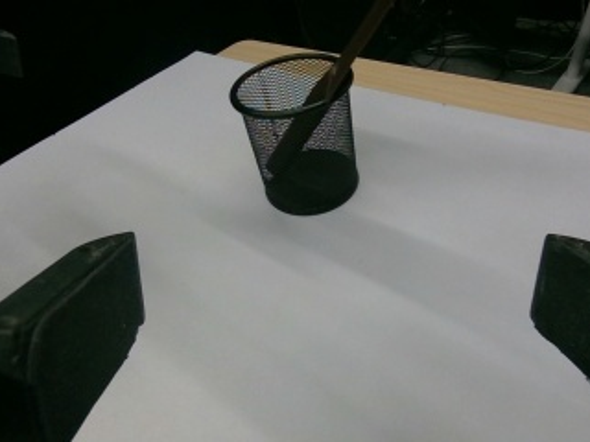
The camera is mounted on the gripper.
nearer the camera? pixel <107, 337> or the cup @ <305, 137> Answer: pixel <107, 337>
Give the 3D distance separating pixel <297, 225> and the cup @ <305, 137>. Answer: 7.8 cm
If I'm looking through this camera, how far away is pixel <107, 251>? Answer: 7.5 cm
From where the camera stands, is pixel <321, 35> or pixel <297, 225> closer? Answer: pixel <297, 225>
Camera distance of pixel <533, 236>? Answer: 27.5 cm
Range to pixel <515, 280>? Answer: 25.4 cm
